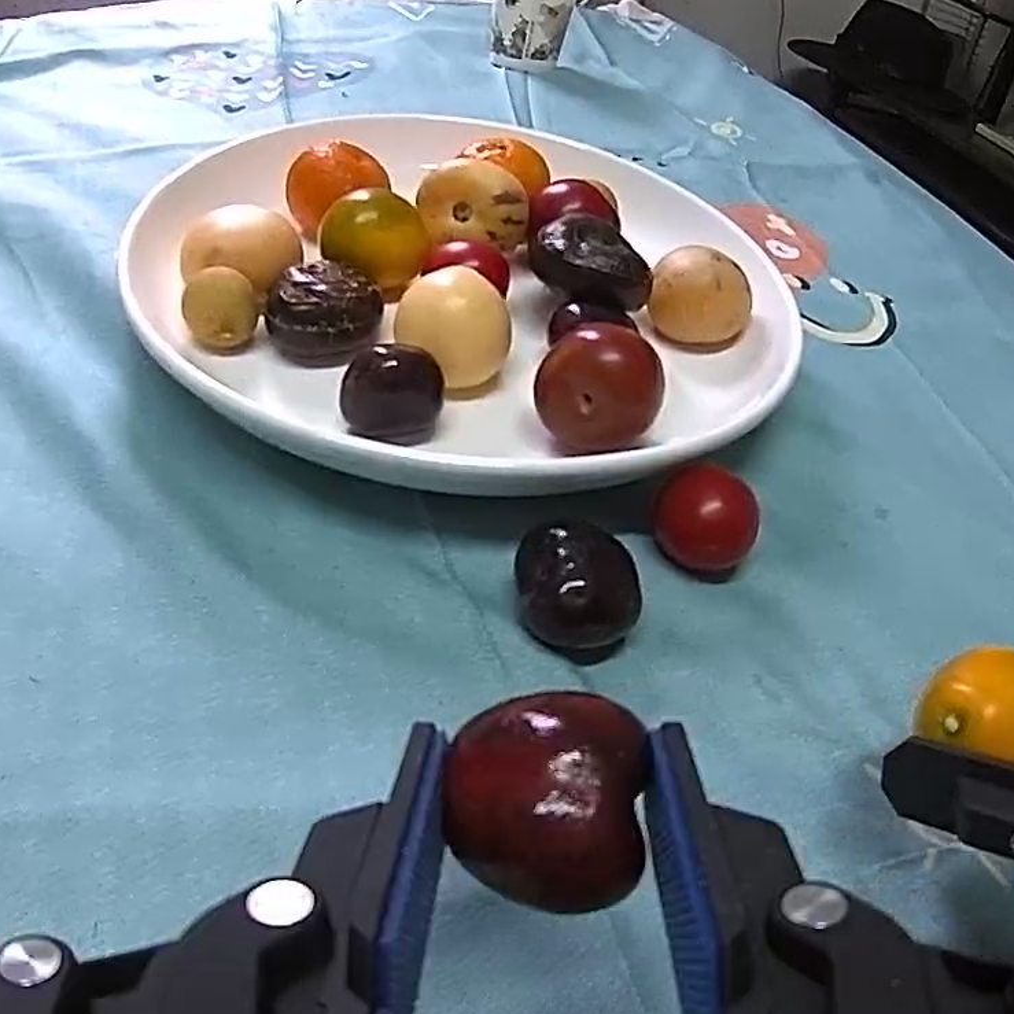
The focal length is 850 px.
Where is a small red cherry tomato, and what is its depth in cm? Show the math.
Location: (707, 511)
Edges: (706, 465), (706, 574)
Size in pixels = 574 - 465 = 109 px
Actual size ~ 3.1 cm
Depth = focal length * actual size / size in pixels = 850 * 3.1 / 109 = 24.2 cm
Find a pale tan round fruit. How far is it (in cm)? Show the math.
Location: (456, 313)
Edges: (413, 282), (502, 367)
Size in pixels = sqrt((502 - 413)**2 + (367 - 282)**2) = 123 px
Actual size ~ 4.0 cm
Depth = focal length * actual size / size in pixels = 850 * 4.0 / 123 = 27.6 cm
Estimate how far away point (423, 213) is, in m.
0.31
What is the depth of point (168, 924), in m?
0.15
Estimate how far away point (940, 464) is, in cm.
31.2
